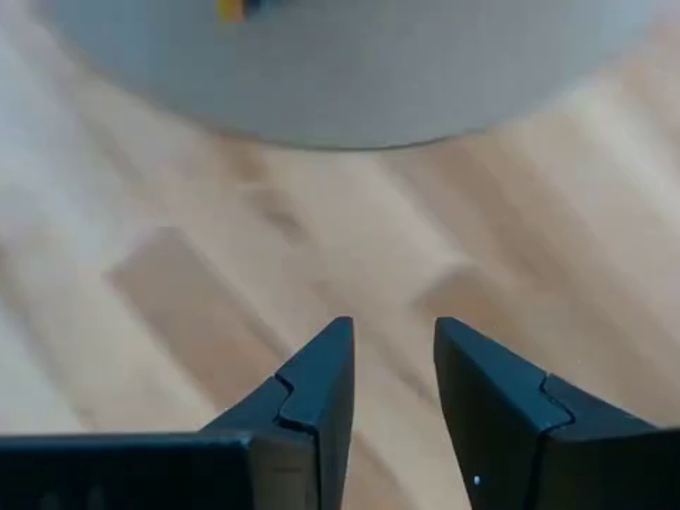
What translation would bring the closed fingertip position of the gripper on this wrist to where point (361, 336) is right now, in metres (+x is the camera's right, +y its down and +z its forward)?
(-0.005, 0.018, 0.098)

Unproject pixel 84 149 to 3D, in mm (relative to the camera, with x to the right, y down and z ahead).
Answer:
(-119, -49, 218)

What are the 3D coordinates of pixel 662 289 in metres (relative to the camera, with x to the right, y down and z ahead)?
(0.145, 0.016, 0.199)

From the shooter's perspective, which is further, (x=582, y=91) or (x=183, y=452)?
(x=582, y=91)

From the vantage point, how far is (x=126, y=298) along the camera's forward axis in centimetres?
21.3

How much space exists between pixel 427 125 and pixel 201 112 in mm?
105

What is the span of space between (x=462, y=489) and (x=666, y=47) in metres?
0.223

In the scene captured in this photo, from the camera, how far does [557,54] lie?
0.682 ft

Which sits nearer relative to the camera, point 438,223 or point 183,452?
point 183,452

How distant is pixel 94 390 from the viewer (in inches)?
8.34

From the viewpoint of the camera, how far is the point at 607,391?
198 millimetres

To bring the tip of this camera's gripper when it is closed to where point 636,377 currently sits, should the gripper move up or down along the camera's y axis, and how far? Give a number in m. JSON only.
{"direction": "down", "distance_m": 0.036}

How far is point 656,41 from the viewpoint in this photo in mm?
206

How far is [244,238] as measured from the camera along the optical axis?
0.212m

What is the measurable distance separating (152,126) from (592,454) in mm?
220

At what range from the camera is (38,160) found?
0.719 feet

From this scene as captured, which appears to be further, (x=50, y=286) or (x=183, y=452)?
(x=50, y=286)

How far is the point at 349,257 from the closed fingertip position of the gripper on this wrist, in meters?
0.102

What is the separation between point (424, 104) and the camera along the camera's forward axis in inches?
8.28

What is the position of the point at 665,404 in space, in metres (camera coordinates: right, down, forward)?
(0.145, 0.066, 0.196)

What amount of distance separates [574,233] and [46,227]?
9.56 inches

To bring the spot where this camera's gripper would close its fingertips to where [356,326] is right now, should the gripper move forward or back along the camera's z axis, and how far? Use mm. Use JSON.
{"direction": "forward", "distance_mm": 98}

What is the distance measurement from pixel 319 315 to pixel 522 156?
0.117 meters

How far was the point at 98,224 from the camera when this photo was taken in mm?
216

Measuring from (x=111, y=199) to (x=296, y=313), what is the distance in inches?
4.00
